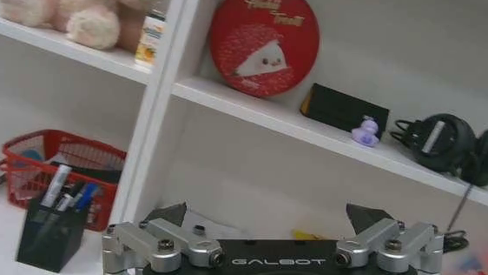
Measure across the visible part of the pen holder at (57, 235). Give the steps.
True span ~ 9.1 cm
Opposite edges: (24, 227), (80, 241)
Span in the image = sqrt((80 - 24)**2 + (241 - 227)**2) = 58 px
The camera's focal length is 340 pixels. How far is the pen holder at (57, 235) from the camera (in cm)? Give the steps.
Distance from the camera = focal length * true span / span in the image = 340 * 9.1 / 58 = 53.3 cm
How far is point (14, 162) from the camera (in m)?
0.622
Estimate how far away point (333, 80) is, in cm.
75.2
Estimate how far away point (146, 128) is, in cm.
54.1
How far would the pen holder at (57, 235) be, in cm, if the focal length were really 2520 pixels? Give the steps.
Distance from the camera = focal length * true span / span in the image = 2520 * 9.1 / 58 = 395.4 cm
